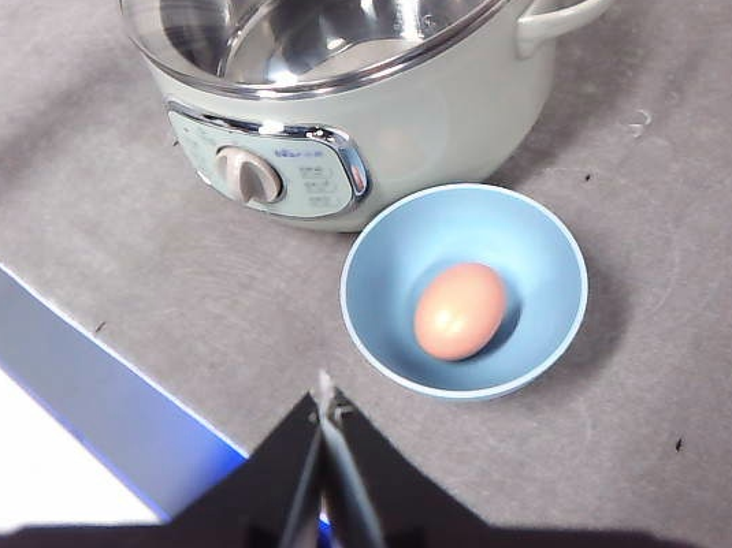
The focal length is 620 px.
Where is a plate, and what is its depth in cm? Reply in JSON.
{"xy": [382, 268], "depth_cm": 35.0}
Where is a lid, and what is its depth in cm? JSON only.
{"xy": [330, 14], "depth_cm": 44.2}
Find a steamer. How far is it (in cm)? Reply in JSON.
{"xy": [452, 111], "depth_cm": 31.1}
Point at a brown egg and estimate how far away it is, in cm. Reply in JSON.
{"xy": [460, 310], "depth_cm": 32.0}
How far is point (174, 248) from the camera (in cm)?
43.4
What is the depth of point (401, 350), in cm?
34.0
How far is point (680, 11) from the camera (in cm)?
42.9
